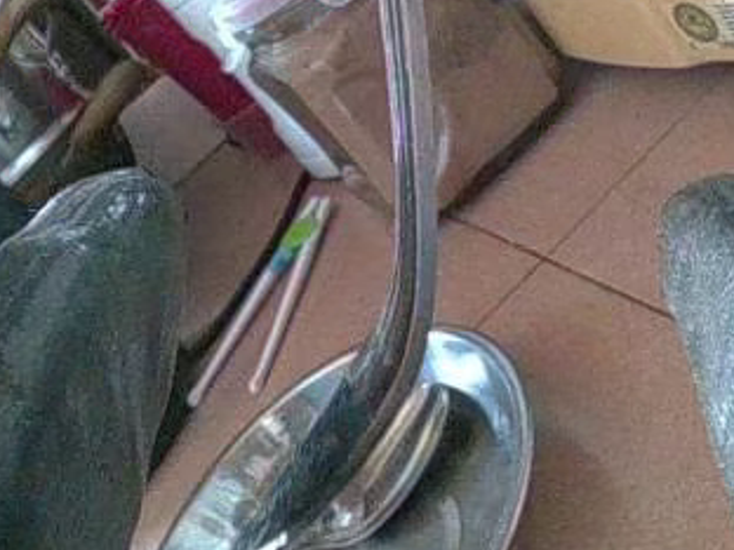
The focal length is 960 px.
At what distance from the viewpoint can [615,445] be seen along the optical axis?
293 millimetres

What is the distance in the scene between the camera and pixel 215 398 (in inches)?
19.67

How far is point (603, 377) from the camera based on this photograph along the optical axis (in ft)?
1.042

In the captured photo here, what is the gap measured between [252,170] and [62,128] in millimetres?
167

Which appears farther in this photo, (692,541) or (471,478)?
(471,478)

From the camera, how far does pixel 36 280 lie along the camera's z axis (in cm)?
7.4

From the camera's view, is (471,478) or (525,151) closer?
(471,478)

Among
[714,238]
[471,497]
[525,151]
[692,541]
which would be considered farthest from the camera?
[525,151]

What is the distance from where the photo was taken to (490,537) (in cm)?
28.7

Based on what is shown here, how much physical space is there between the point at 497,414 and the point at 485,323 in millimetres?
74

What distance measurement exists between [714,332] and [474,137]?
0.366 metres

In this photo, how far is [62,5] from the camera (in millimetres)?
627

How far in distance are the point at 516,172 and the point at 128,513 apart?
0.387 metres

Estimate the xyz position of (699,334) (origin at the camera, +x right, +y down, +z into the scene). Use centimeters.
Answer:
(3.2, 0.6, 9.0)

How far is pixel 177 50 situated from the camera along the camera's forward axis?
0.680m

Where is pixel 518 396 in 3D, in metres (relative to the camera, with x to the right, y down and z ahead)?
(0.046, 0.036, 0.294)

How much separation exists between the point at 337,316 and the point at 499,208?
0.099 meters

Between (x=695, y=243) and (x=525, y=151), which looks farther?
(x=525, y=151)

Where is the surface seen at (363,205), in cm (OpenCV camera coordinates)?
(-0.3, -4.1, 54.9)

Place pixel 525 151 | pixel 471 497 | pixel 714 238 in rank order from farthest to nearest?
1. pixel 525 151
2. pixel 471 497
3. pixel 714 238

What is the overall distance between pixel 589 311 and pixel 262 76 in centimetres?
21.2

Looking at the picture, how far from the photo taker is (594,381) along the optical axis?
0.318 m

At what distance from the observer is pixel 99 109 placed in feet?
1.977
